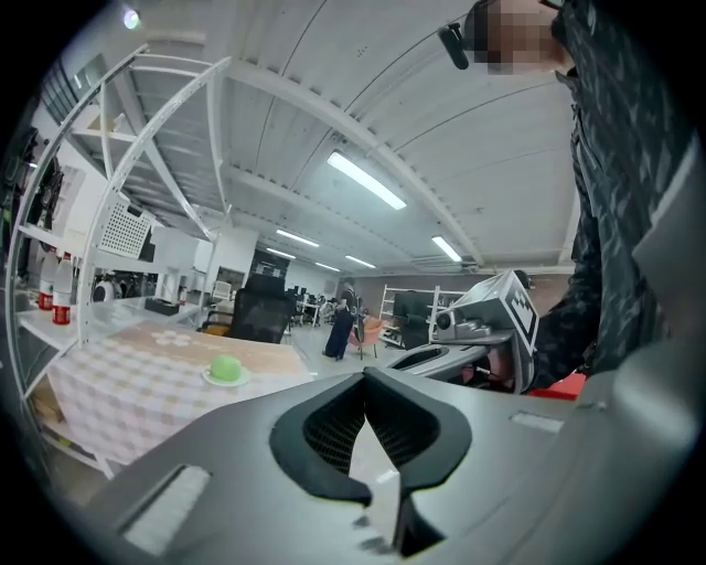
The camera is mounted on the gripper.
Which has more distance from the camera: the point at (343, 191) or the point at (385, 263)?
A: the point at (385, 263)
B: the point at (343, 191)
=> A: the point at (385, 263)
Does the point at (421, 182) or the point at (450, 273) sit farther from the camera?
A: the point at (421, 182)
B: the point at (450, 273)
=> B: the point at (450, 273)
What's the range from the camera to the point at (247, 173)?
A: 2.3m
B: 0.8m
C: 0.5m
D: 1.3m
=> A: 2.3m
